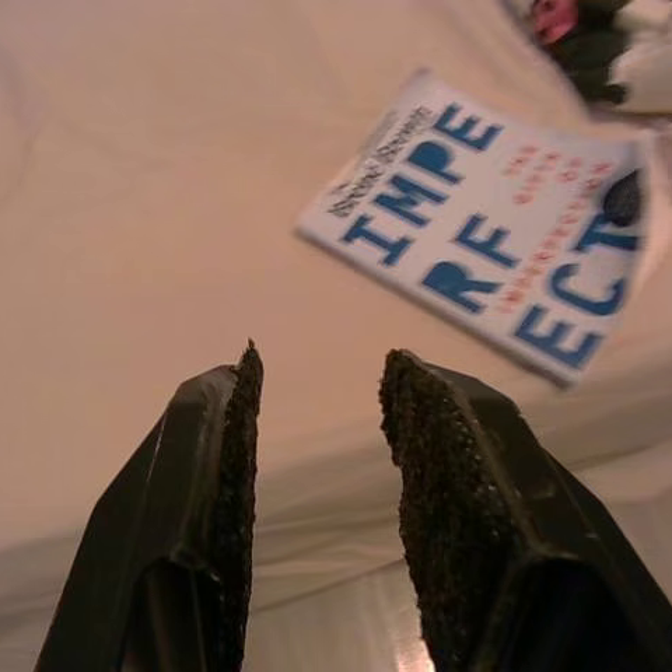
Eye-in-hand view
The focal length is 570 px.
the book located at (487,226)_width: 20 centimeters
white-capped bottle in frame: NO
